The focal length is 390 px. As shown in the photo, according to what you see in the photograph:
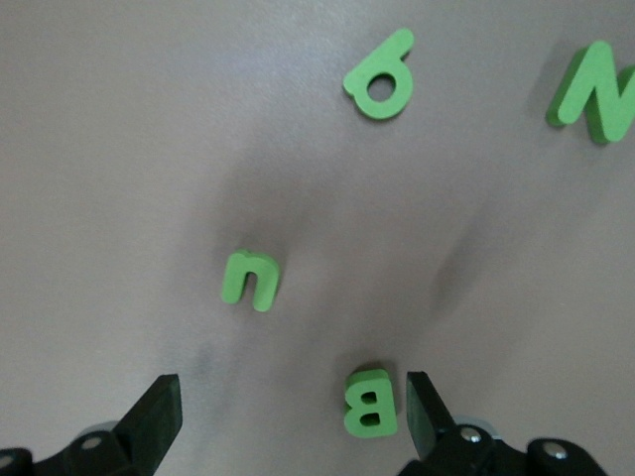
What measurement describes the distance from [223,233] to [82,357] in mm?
95

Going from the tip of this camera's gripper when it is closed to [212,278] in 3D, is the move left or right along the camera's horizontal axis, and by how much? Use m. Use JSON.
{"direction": "left", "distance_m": 0.038}

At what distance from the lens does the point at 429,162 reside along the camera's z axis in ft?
0.534

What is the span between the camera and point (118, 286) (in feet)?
0.577

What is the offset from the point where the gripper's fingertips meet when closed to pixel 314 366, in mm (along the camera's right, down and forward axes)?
(8, 1, 20)

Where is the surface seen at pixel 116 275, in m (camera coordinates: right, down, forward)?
(-0.093, 0.016, 0.175)

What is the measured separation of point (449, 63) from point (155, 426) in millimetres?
173

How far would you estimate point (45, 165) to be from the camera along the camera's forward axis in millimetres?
164

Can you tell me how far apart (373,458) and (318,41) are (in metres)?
0.198

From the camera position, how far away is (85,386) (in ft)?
0.614

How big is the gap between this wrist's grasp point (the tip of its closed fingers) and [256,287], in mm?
43

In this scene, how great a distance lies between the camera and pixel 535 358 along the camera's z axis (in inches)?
7.14

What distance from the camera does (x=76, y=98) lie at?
0.158m

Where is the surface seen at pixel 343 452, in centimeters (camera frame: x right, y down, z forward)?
(1.2, 10.8, 19.4)

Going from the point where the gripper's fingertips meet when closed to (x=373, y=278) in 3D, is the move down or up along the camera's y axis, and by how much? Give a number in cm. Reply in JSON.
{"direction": "up", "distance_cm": 4.2}

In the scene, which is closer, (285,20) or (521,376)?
(285,20)

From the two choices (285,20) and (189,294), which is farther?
(189,294)

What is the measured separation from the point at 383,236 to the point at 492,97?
0.238ft

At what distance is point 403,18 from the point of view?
0.495ft

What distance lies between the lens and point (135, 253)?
0.566 feet

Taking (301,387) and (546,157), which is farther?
(301,387)

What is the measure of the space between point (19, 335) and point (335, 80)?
0.618ft

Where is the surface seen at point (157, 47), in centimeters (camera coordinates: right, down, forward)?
(-6.6, -7.8, 15.4)

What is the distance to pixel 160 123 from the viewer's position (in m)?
0.160

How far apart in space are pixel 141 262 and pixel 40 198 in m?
0.051
